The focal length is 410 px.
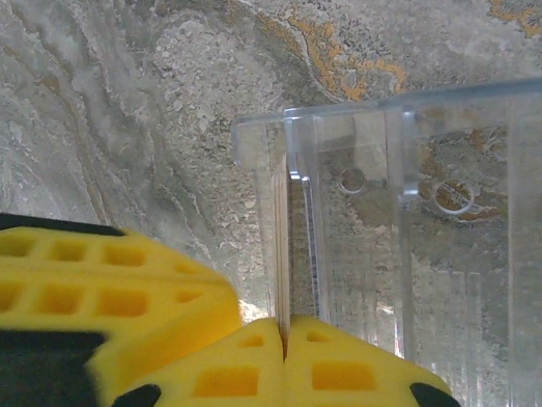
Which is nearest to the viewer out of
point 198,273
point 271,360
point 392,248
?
point 271,360

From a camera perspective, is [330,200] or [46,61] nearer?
[330,200]

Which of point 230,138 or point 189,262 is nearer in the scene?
point 189,262

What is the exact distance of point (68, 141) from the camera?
0.582 feet

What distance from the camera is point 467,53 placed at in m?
0.109

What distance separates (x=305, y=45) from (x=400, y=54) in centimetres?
3.0

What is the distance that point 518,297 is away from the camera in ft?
0.388

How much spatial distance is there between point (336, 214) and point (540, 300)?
0.064 meters

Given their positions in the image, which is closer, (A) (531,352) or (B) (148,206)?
(A) (531,352)

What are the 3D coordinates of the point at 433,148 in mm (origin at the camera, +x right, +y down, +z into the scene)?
(48, -16, 119)

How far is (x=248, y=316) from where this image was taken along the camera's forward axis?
0.159 meters

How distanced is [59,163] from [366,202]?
13.7 cm

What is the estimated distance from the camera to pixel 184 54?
14.5cm

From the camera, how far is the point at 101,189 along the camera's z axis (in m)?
0.176

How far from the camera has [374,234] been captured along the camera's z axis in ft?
0.431

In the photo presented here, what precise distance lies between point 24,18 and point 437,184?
0.181 m

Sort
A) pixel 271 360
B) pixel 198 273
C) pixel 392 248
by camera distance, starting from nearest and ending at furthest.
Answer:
pixel 271 360 < pixel 198 273 < pixel 392 248

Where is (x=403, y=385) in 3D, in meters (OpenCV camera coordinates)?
(0.021, 0.028, 0.063)

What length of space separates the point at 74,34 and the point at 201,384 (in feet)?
0.499

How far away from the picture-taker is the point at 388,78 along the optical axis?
119 millimetres

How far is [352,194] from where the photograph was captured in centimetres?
13.1

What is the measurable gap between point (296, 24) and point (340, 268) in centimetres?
8.1

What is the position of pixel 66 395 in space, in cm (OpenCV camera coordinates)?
(-3.5, 3.3, 7.2)
